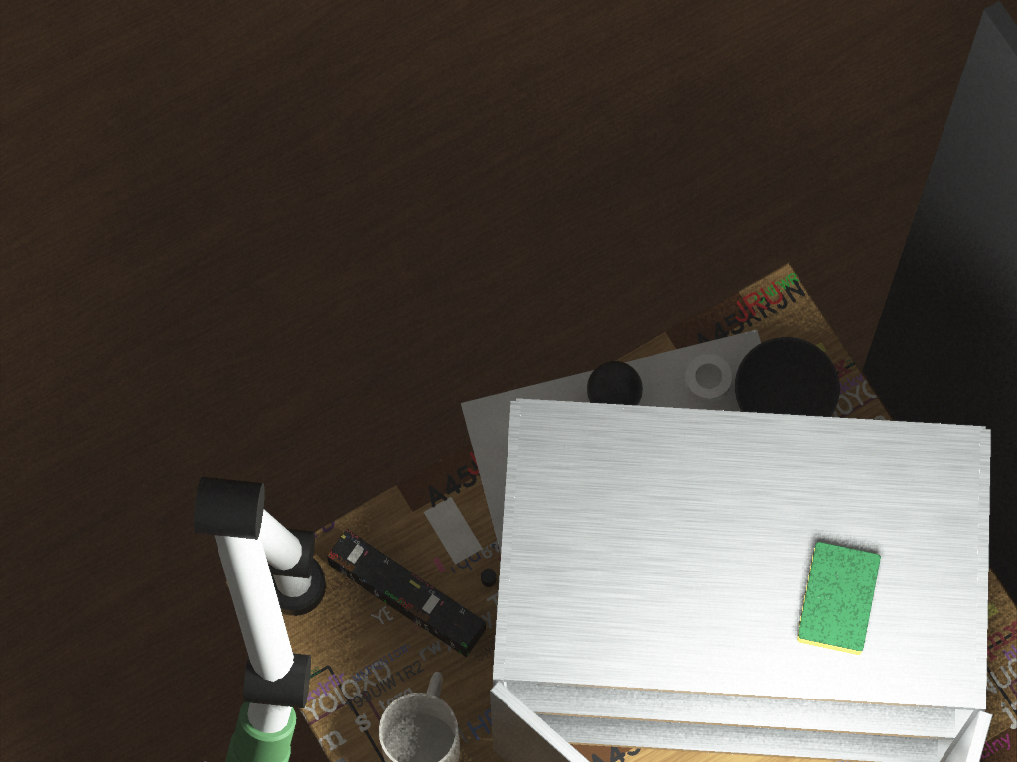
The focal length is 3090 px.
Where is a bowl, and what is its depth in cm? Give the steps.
Pixel: (788, 379)
Opposite edges: (737, 372), (838, 378)
Span in pixels = √((838 - 737)² + (378 - 372)²) = 101 px
Real span ≈ 12.1 cm
Distance = focal length × real span / span in pixels = 3090 × 12.1 / 101 = 370.2 cm
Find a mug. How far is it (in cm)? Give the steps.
Pixel: (420, 727)
Opposite edges: (382, 716), (455, 716)
Span in pixels = 455 - 382 = 73 px
Real span ≈ 8.4 cm
Distance = focal length × real span / span in pixels = 3090 × 8.4 / 73 = 355.6 cm
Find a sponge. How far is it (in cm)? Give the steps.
Pixel: (838, 598)
Opposite edges: (829, 648), (849, 547)
Span in pixels = √((849 - 829)² + (648 - 547)²) = 103 px
Real span ≈ 11.1 cm
Distance = focal length × real span / span in pixels = 3090 × 11.1 / 103 = 333.0 cm
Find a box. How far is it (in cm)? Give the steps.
Pixel: (406, 592)
Opposite edges: (335, 545), (477, 640)
Span in pixels = √((477 - 335)² + (640 - 545)²) = 171 px
Real span ≈ 20.3 cm
Distance = focal length × real span / span in pixels = 3090 × 20.3 / 171 = 366.8 cm
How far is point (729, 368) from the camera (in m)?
3.72
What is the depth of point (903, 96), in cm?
471.0
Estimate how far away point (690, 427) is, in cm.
337.1
